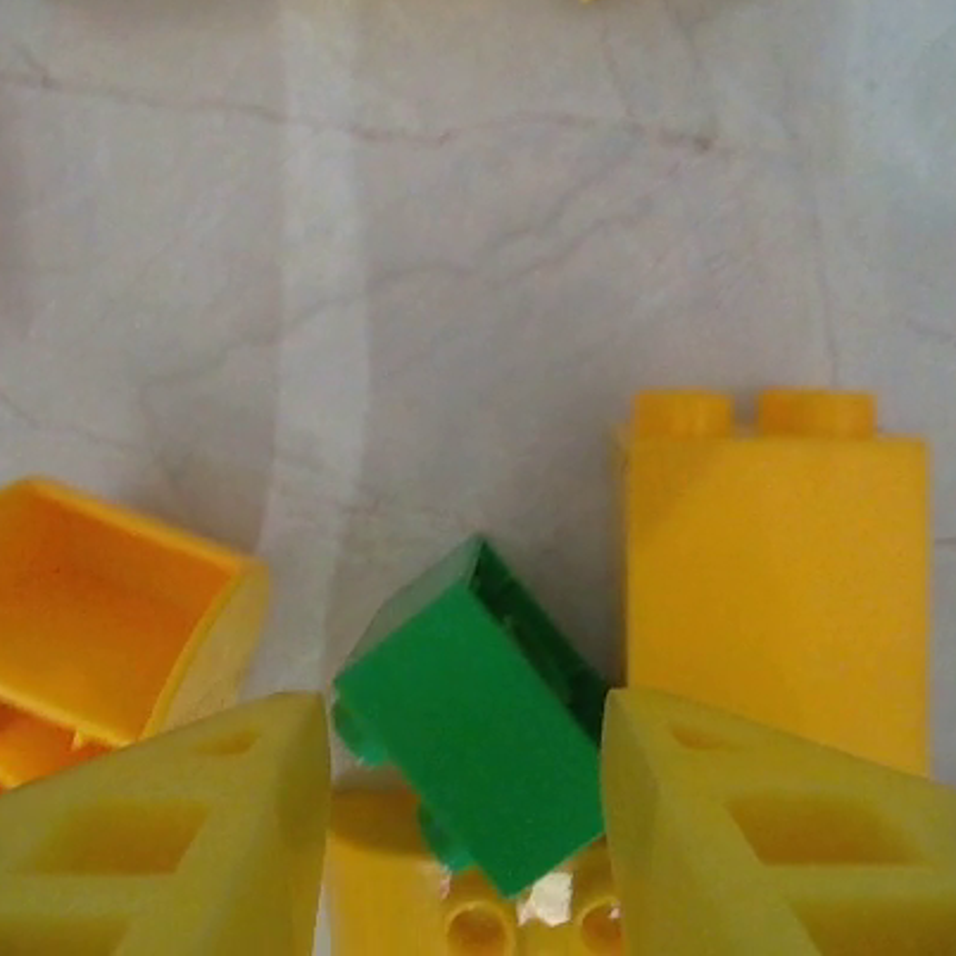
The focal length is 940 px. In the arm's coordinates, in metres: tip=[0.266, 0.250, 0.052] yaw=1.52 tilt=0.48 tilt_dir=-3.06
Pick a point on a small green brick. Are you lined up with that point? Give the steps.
Small green brick: at (462, 688)
Spot straight below the gripper: (468, 708)
Offset right in the picture: about -0.001 m
Offset up in the picture: about 0.002 m
Picture right, in the arm's axes = (cos(yaw), sin(yaw)) = (cos(1.52), sin(1.52)) = (0.051, 0.999)
Picture up, in the arm's axes = (-sin(yaw), cos(yaw)) = (-0.999, 0.051)
Move = offset right * picture right + offset up * picture up = -0.001 * (0.051, 0.999) + 0.002 * (-0.999, 0.051) = (-0.002, -0.001) m
Target = tip + move = (0.266, 0.250) + (-0.002, -0.001) = (0.264, 0.249) m
Distance to move = sqrt((-0.002)^2 + (-0.001)^2) = 0.002 m
Lined up (within 0.02 m)? 0.002 < 0.02, so yes
